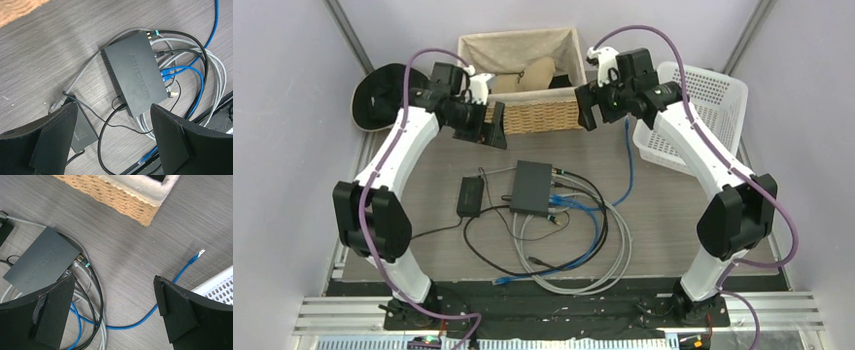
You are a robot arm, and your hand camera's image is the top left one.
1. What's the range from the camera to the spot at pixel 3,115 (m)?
0.27
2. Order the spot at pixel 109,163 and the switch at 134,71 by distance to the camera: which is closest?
switch at 134,71
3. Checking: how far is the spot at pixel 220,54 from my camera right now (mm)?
415
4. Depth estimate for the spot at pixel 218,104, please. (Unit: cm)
47
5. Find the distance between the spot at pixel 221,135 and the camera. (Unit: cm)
7
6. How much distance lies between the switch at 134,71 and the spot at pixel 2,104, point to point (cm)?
26
